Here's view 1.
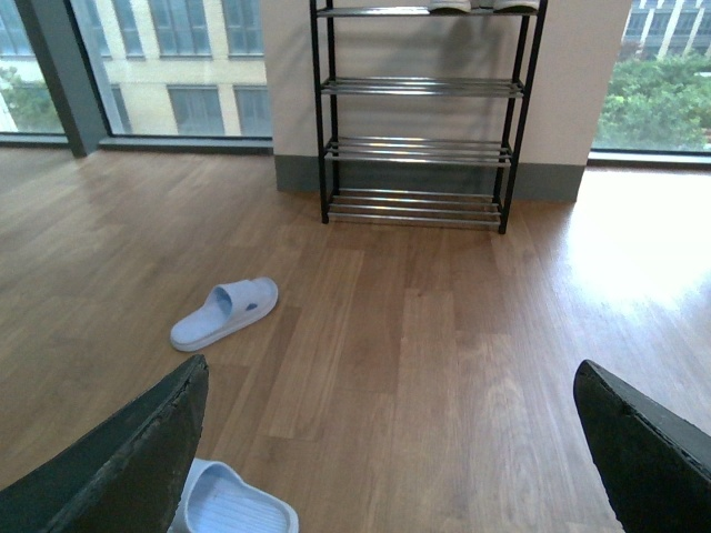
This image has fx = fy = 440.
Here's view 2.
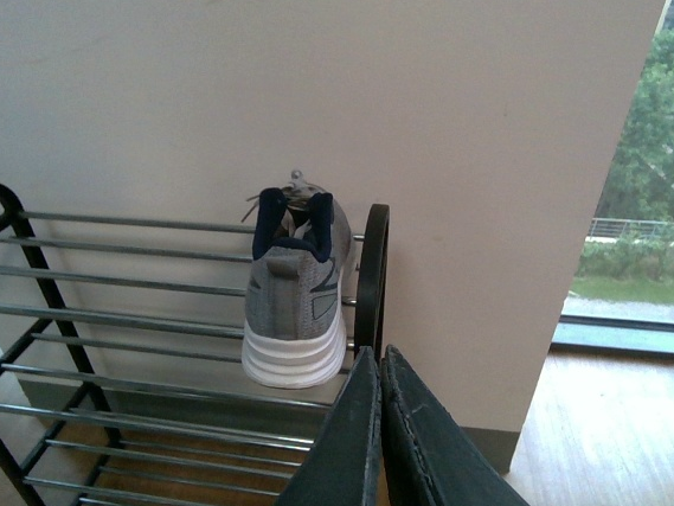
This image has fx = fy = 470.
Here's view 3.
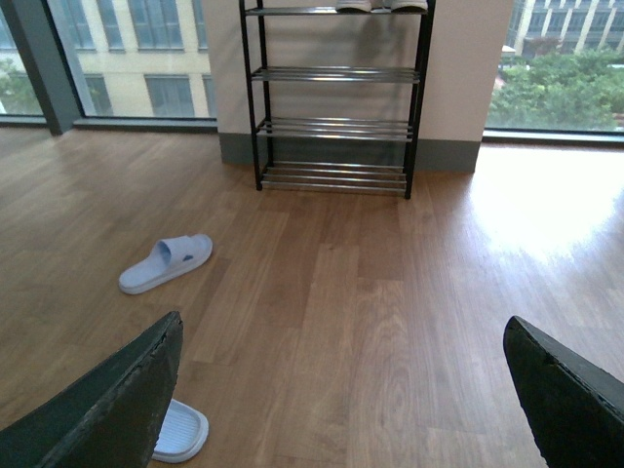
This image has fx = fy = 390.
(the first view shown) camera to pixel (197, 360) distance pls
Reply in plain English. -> About 0.09 meters.
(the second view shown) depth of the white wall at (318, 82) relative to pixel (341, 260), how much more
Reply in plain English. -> Roughly 0.07 meters farther from the camera.
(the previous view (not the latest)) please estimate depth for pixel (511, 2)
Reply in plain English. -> Its depth is about 0.43 meters.
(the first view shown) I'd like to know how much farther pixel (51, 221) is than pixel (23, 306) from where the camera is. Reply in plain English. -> The gap is 0.35 meters.
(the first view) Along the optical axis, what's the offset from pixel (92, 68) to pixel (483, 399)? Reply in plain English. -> I'd say -1.03 meters.
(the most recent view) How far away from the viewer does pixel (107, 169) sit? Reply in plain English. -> I'd estimate 1.49 meters.
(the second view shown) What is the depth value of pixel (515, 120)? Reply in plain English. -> Looks like 0.49 meters.
